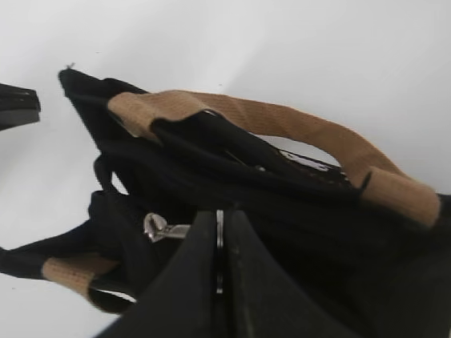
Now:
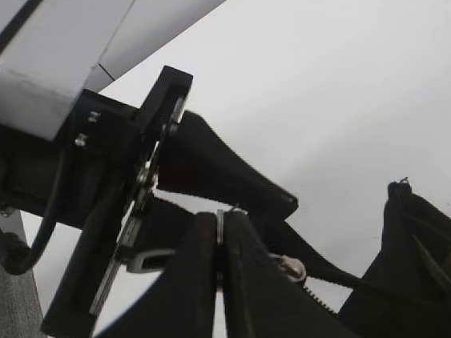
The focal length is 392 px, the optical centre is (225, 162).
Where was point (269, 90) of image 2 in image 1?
[59, 21]
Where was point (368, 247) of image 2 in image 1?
hidden
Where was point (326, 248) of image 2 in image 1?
hidden
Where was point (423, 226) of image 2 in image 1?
[90, 99]
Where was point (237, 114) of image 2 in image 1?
[35, 53]
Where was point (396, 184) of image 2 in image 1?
[66, 71]
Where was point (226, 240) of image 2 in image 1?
on the gripper
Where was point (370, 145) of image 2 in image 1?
[155, 49]
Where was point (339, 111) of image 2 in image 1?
[124, 25]
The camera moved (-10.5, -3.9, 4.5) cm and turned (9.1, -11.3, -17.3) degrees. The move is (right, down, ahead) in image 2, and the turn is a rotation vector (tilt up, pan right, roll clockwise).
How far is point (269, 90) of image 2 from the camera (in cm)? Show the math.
Match in image 1: (59, 21)
Lens distortion: small
With the camera's turn undone = (59, 21) rotated by (-9.1, 11.3, 17.3) degrees = (184, 65)
Disparity in x = 184 - 269 = -85 px
Pixels from centre = 184 - 225 = -41 px
Depth = (focal length * move right - pixels from centre * move ahead) / disparity = (392 * (-10.5) - (-41) * 4.5) / (-85) = (-4116 - (-184.5)) / (-85) = -3931.5 / (-85) = 46.3 cm
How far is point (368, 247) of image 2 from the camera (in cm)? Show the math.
Match in image 1: hidden, so can't triangulate
Depth: about 34.7 cm
